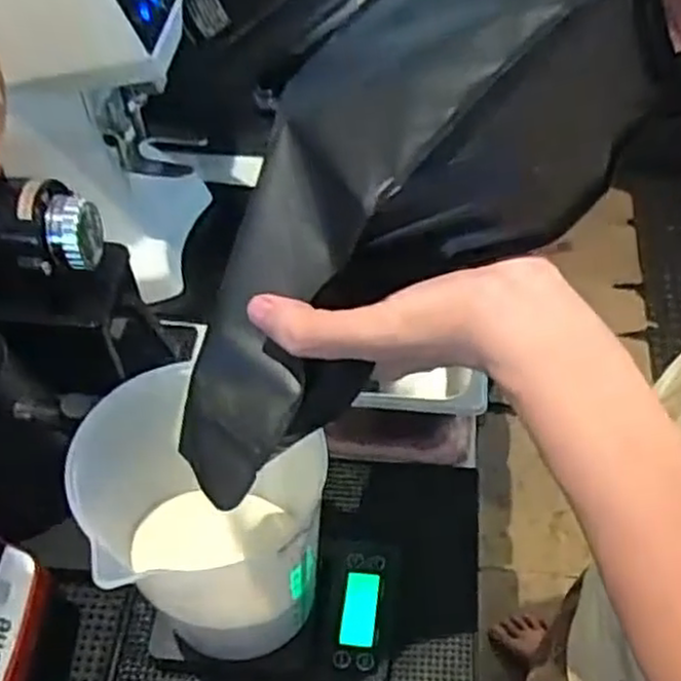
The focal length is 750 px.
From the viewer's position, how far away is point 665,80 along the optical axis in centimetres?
36.2

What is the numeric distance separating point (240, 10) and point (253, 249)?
0.61 metres

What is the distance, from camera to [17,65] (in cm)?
66.6

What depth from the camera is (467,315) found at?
0.35m

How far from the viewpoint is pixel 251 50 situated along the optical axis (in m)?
0.94

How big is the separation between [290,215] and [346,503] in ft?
1.22

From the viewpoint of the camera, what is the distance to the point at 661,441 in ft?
1.11

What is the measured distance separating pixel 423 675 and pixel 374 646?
1.97 inches

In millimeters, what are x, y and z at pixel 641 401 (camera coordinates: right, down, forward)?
(142, 29, 342)

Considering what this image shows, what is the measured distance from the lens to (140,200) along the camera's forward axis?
33.35 inches

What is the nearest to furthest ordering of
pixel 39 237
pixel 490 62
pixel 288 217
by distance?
pixel 490 62
pixel 288 217
pixel 39 237

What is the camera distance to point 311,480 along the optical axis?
0.60m

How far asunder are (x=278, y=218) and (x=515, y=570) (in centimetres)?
123.8

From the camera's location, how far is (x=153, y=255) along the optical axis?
843 mm

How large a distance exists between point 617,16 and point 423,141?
0.307 feet

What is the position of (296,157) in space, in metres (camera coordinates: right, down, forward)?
(-0.018, -0.078, 0.374)

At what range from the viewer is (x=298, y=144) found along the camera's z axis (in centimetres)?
37.3

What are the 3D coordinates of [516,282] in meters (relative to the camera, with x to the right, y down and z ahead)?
(0.084, -0.024, 0.361)

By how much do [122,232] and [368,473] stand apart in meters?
0.36

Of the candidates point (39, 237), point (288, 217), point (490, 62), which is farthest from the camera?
point (39, 237)

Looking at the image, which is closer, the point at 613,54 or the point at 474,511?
the point at 613,54

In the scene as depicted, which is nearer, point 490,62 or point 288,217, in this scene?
point 490,62
